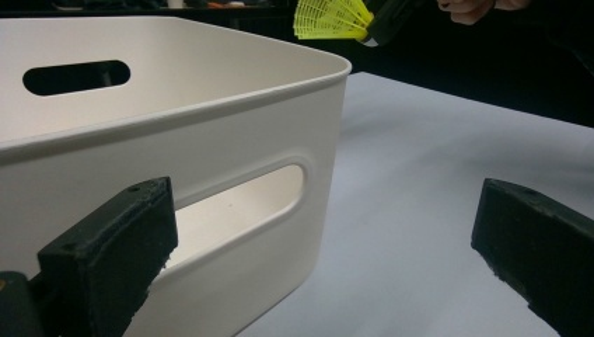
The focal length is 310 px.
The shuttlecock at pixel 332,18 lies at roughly 283 millimeters from the camera.
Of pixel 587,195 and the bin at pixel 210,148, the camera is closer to the bin at pixel 210,148.
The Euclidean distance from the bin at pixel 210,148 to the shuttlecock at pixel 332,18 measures 226 millimeters.
